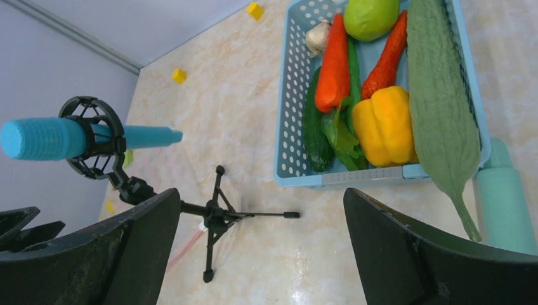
Prompt: Which direction should the mushroom seen at [314, 38] be nudged, right or left, to bring it sideways toward the teal cylinder seen at [504, 203] in the picture? Format: JSON
Response: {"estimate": "right"}

Prompt: Sliding a ruler held flat across the picture from its bottom edge upward, which of the teal cylinder seen at [504, 203] or the mushroom seen at [314, 38] does the ruler reach first? Format: JSON
Response: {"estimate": "the teal cylinder"}

Prompt: If an ultrasonic sensor beside the lens pinged both, which echo would return last: the mushroom seen at [314, 38] or the teal cylinder seen at [504, 203]? Format: JSON
Response: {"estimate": "the mushroom"}

Prompt: In the camera image, which way should you not move to go from the teal cylinder seen at [504, 203] toward the mushroom seen at [314, 38], right or left? Format: JSON
Response: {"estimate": "right"}

Prompt: Would the lens need a longer focus distance for the mushroom seen at [314, 38] than for the teal cylinder seen at [504, 203]? Format: JSON
Response: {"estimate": "yes"}

